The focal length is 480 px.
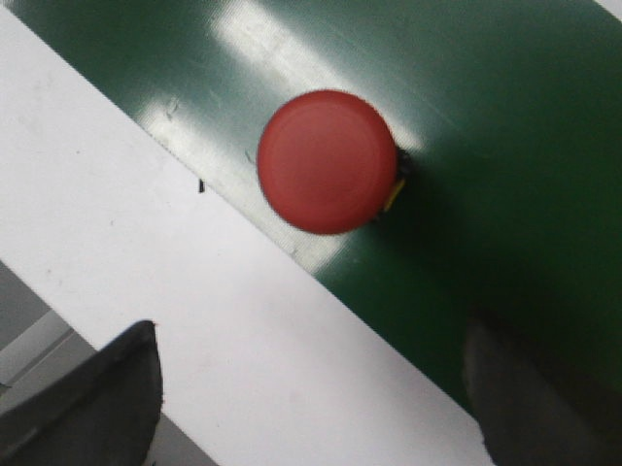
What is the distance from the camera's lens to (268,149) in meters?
0.092

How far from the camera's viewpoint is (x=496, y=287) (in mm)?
192

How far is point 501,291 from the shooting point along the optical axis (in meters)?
0.192

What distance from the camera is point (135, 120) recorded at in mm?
218

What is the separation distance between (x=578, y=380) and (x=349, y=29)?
157 mm

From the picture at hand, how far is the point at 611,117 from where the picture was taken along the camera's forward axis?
6.97 inches

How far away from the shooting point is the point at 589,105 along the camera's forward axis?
17.8 cm

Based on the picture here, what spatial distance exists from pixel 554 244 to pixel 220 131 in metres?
0.144

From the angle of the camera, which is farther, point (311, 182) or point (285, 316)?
point (285, 316)

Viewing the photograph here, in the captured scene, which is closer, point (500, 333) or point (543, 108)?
point (500, 333)

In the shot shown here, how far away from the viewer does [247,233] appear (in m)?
0.286

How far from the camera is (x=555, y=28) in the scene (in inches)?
7.05

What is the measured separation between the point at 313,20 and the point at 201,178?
3.23 inches

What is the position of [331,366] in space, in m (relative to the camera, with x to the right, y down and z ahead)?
(0.014, 0.085, 0.282)

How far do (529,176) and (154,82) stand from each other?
0.534ft

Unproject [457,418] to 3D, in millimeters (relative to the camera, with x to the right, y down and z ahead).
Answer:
(84, 110, 270)

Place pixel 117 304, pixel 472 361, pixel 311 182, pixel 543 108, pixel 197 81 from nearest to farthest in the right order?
1. pixel 311 182
2. pixel 472 361
3. pixel 543 108
4. pixel 197 81
5. pixel 117 304

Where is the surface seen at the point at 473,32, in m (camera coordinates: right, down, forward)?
(0.064, -0.073, 0.186)

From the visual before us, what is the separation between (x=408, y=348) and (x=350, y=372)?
8.7 centimetres

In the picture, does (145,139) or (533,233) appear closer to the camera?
(533,233)

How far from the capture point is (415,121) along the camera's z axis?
193 millimetres

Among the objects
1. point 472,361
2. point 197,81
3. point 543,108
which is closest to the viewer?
point 472,361

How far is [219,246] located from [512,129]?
177mm
